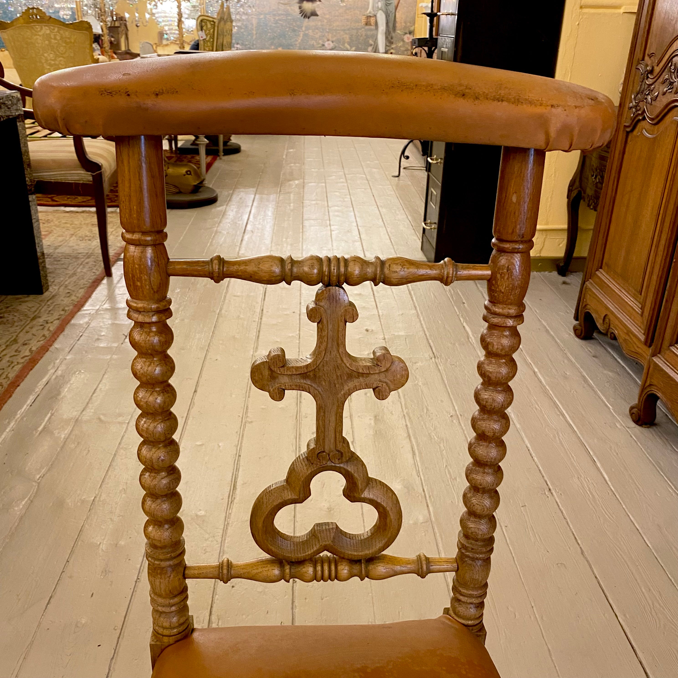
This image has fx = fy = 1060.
Query: What's the distance from my viewpoint to the cross-shaped carving at 329,373? A rough figure will do.
Result: 956 mm.
Query: Camera distance of the spot at pixel 371,373? A rough figure will do.
Result: 952 mm.
Query: Let me know the depth of the spot at pixel 132,183. A rough figure will do.
Result: 881 mm.
Query: Which of the spot at pixel 239,84 and the spot at pixel 323,392 is the camera farther from?
Result: The spot at pixel 323,392.
Query: Find the real distance, not the image one, between the spot at pixel 239,84 and the cross-shaped carving at 329,373. A rough figure will do.
Result: 276 mm.
Query: Tell me how far it is between the spot at pixel 132,183 and the spot at pixel 323,392. A rough figure will do.
Result: 252 mm.
